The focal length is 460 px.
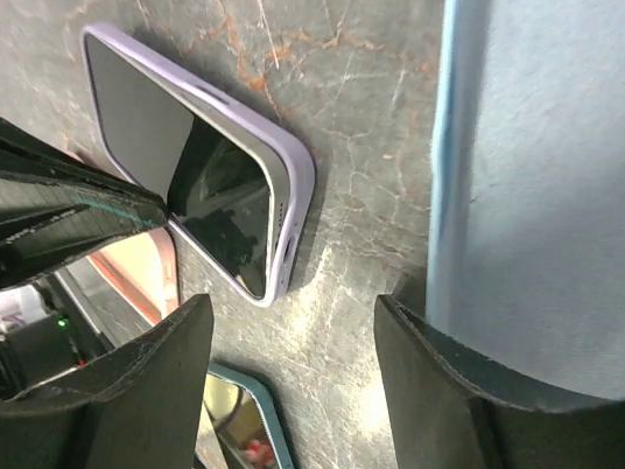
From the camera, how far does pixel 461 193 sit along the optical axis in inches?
4.54

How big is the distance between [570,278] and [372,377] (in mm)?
87

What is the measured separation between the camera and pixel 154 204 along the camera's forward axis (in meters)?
0.209

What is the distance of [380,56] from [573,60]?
0.164 feet

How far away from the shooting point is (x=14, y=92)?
39.6 cm

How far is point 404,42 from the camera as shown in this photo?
0.394ft

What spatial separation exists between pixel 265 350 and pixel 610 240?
160mm

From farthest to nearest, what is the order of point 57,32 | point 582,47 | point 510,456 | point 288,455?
point 57,32 > point 288,455 > point 582,47 > point 510,456

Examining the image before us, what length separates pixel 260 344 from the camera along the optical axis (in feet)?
0.725

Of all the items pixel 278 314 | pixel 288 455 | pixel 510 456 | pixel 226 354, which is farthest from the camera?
pixel 226 354

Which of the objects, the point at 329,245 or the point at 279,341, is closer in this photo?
the point at 329,245

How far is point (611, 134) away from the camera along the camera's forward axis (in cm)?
9.0

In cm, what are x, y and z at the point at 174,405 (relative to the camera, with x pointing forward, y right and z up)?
(9.8, -3.0, -3.8)

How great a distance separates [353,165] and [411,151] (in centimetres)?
2.2

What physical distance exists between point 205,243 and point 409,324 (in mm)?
120

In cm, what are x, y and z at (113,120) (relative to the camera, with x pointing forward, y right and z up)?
(23.5, -10.4, 5.9)

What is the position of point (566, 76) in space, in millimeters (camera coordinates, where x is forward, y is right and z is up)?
(93, 51, 32)

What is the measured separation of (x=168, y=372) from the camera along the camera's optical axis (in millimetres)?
95

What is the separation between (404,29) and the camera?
0.119m

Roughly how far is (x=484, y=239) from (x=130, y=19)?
0.637ft

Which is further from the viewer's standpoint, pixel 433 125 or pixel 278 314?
pixel 278 314

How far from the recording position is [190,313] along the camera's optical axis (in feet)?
0.398

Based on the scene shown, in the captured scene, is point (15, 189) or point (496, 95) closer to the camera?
point (496, 95)
